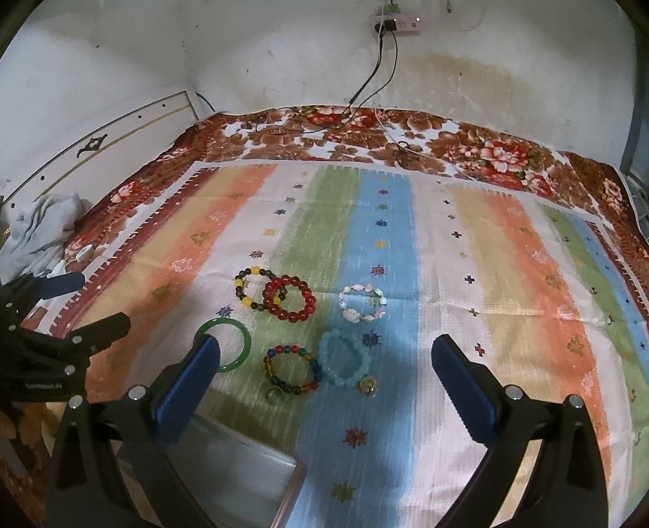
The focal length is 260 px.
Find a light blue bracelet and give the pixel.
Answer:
(344, 364)

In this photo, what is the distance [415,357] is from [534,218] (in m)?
0.509

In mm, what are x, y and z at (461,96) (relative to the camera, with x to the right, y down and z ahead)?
(514, -632, 727)

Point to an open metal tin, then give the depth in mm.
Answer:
(239, 470), 134 mm

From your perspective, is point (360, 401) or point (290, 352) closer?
point (360, 401)

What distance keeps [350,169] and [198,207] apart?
1.249 feet

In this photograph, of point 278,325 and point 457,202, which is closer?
point 278,325

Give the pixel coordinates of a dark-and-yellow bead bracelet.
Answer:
(251, 287)

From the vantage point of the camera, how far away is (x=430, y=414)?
8.55 inches

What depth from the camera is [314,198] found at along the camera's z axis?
1.734ft

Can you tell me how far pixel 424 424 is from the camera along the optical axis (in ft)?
0.689

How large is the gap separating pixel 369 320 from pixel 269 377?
13.7 cm

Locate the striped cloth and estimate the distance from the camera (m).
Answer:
(517,287), 0.330 m

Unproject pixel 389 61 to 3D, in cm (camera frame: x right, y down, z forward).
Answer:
(23.9, -75.7, 73.1)

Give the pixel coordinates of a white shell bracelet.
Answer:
[362, 302]

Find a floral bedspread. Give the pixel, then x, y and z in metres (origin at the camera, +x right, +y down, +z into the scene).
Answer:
(476, 144), at (0.503, -0.400, 0.689)

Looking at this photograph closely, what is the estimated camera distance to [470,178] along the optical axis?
0.613 meters

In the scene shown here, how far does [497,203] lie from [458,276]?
0.316 metres

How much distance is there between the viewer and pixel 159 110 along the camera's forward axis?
2.704ft

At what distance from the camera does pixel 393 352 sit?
0.279 meters

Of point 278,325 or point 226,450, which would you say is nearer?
point 226,450

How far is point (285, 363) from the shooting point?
27.5 cm

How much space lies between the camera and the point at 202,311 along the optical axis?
12.84 inches
